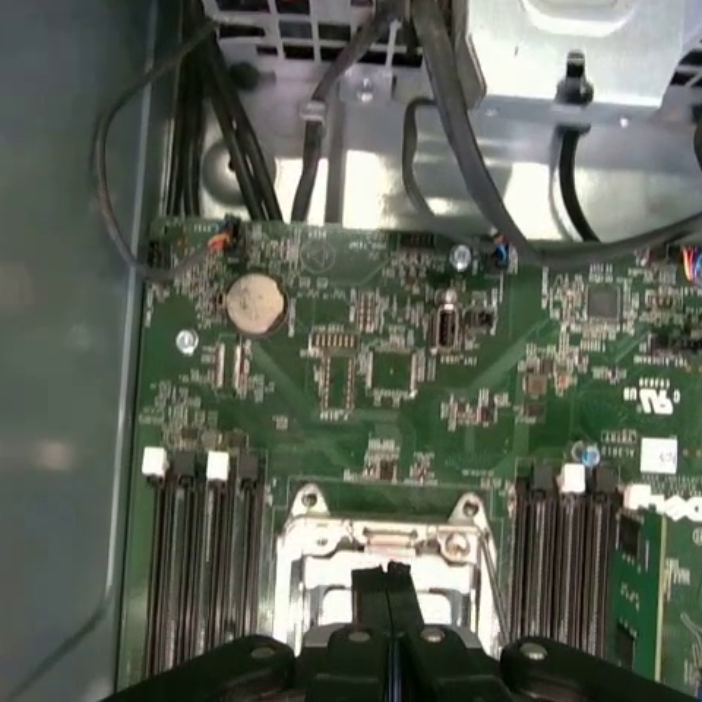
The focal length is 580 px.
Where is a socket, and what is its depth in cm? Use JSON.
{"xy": [389, 549], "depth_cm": 19.5}
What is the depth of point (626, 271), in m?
0.21
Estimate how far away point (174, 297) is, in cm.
20.4
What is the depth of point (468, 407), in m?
0.20
